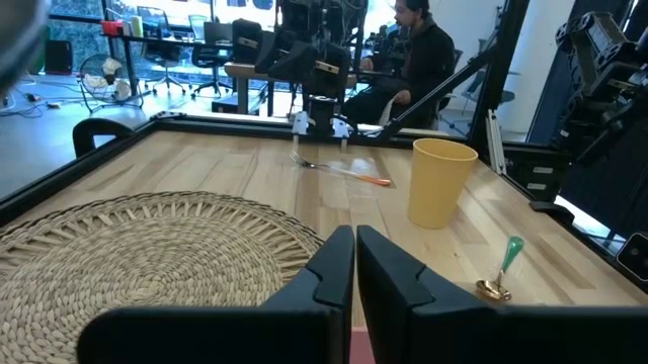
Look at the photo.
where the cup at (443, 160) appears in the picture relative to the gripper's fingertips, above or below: Above
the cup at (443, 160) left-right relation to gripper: Right
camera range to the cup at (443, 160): 0.390 m
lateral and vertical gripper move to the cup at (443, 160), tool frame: Right by 0.129 m; down by 0.050 m
